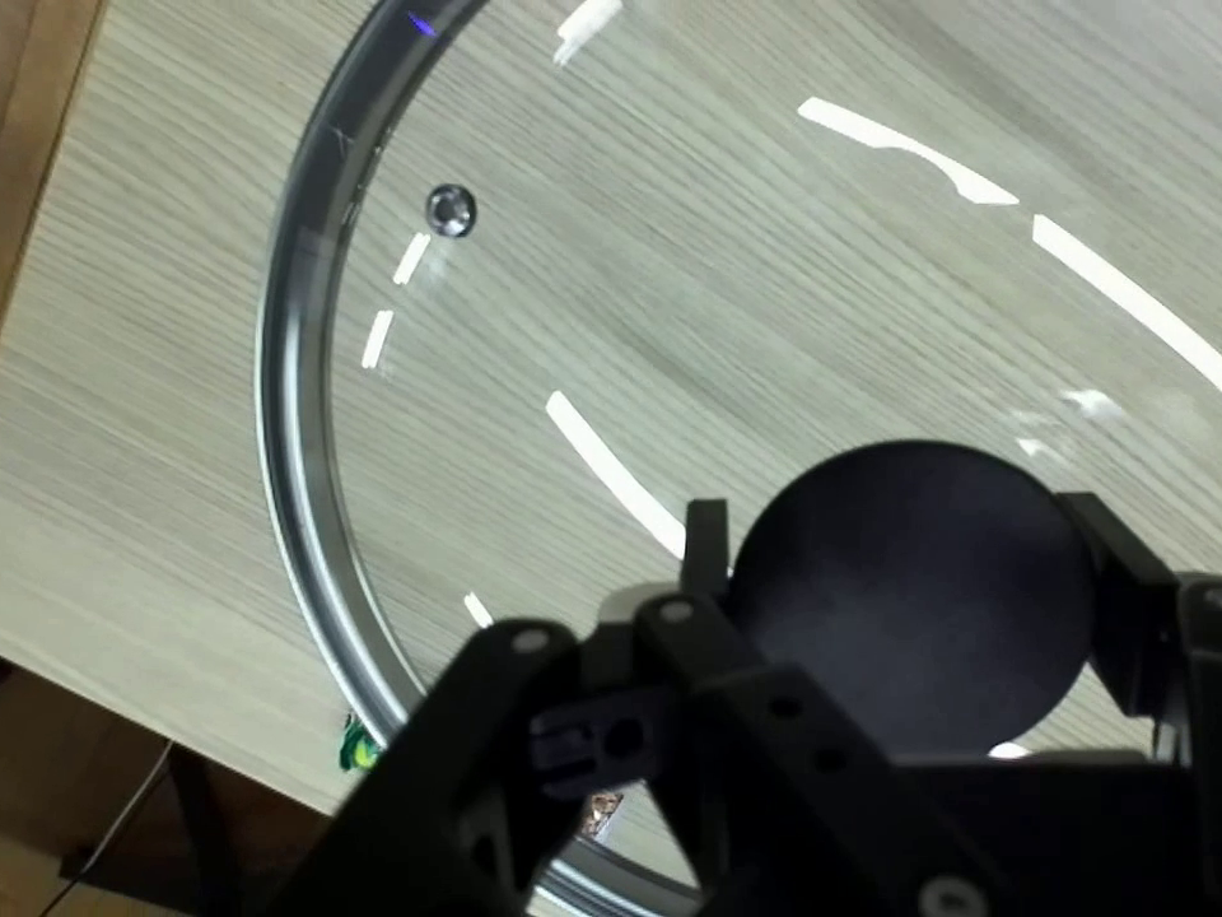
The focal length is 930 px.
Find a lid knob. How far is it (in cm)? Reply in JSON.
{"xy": [929, 599], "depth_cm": 14.0}
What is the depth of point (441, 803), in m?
0.090
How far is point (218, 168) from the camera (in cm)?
33.3
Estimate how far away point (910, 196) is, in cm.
32.1
